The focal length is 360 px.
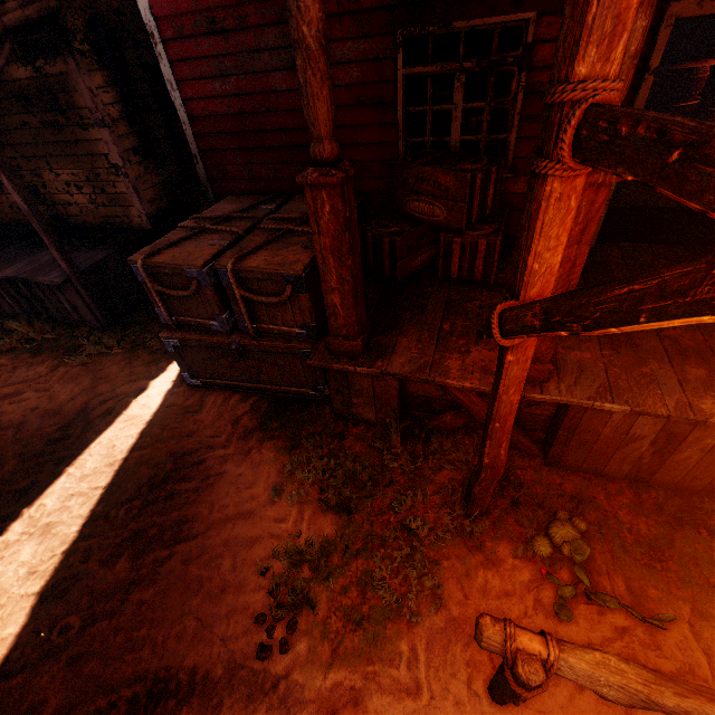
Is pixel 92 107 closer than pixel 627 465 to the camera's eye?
No

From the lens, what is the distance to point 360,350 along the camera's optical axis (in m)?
3.46

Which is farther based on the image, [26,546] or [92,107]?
[92,107]

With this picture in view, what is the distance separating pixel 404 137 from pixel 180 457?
4814 millimetres

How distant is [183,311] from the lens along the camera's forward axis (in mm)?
4184

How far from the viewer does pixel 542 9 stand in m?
3.53

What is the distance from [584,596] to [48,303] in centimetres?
819

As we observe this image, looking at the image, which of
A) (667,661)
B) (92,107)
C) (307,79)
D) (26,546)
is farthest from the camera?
(92,107)

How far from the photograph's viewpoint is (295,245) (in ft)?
12.1

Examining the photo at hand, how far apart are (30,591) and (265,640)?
219 cm

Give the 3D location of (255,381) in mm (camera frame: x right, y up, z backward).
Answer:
(-1302, -306, -4555)

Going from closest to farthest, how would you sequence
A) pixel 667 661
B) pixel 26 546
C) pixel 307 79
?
pixel 307 79
pixel 667 661
pixel 26 546

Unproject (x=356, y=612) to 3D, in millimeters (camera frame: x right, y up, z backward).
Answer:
(-4, -1975, -2766)

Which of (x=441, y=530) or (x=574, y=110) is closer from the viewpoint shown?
(x=574, y=110)

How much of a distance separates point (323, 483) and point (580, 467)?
249 centimetres

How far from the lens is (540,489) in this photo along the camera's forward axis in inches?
132

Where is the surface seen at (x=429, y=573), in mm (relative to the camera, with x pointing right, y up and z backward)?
(588, -1763, -2916)

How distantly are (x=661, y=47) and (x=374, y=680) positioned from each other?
5.94m

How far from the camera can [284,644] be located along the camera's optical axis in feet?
8.72

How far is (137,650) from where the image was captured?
2.73 meters

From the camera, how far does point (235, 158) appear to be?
18.0 ft

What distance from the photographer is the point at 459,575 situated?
2895mm

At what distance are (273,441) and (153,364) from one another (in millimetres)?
2573
